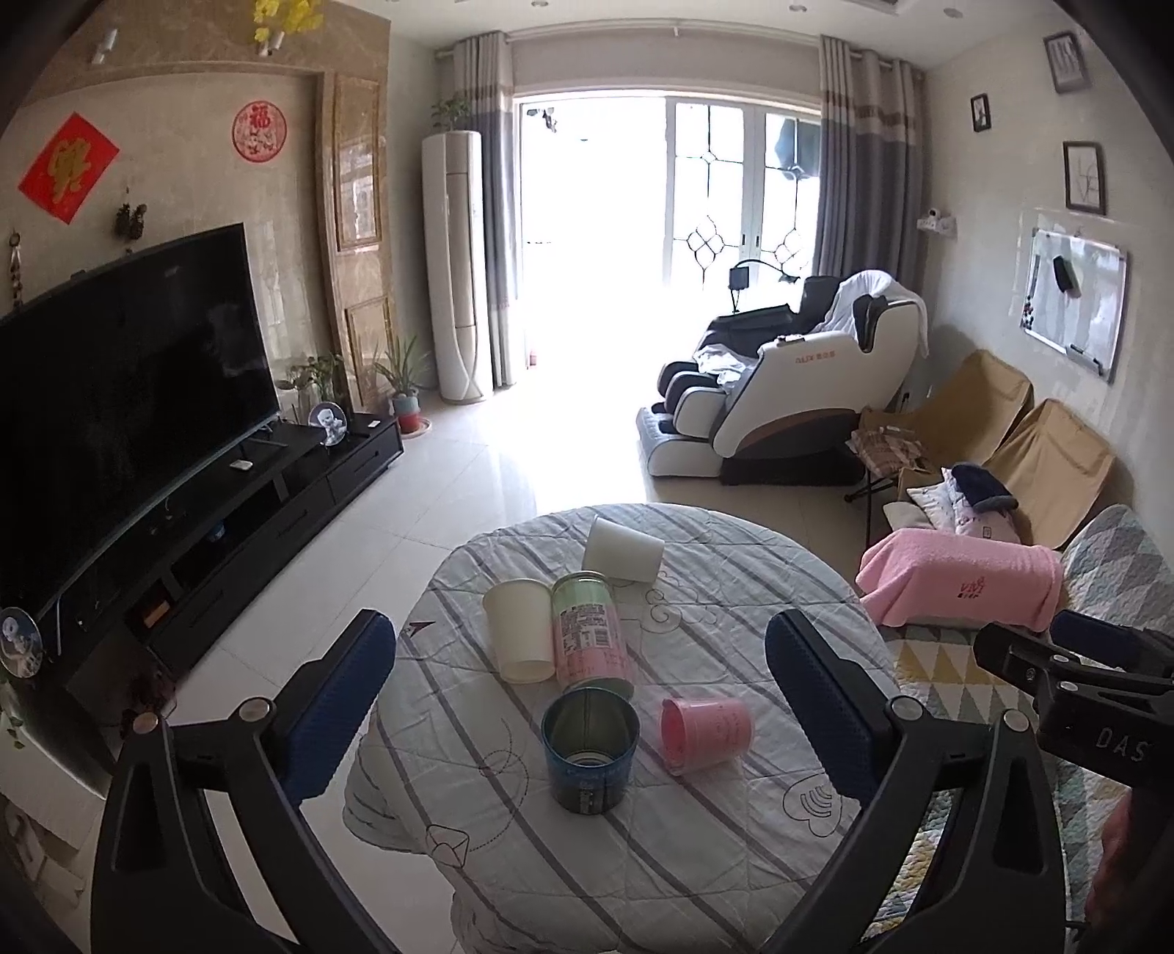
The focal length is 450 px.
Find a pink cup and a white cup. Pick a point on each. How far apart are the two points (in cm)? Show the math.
Pink cup: at (703, 733), depth ≈ 30.9 cm
White cup: at (617, 551), depth ≈ 50.4 cm
Difference in the image plane ≈ 13.3 cm
Depth difference = 50.4 - 30.9 = 19.5 cm
Straight-line distance = sqrt(difference in the image plane^2 + depth difference^2) = sqrt(13.3^2 + 19.5^2) = 23.6 cm
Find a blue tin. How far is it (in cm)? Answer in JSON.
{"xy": [588, 726], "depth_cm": 32.8}
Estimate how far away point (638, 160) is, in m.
2.51
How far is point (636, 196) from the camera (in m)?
2.65
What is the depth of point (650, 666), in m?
0.43
